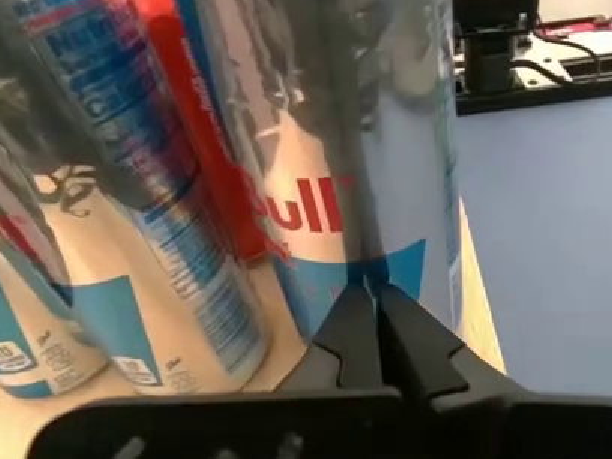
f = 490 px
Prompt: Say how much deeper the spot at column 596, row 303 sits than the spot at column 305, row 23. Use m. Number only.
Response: 0.244

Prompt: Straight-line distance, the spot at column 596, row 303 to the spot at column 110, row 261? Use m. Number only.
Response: 0.324

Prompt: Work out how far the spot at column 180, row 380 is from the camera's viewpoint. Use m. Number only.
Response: 0.148

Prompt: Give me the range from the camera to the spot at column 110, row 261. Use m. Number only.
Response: 0.119

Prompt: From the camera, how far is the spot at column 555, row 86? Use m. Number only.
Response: 0.524

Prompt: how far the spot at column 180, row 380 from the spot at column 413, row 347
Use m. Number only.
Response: 0.096

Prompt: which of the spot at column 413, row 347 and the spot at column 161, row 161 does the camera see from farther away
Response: spot at column 161, row 161

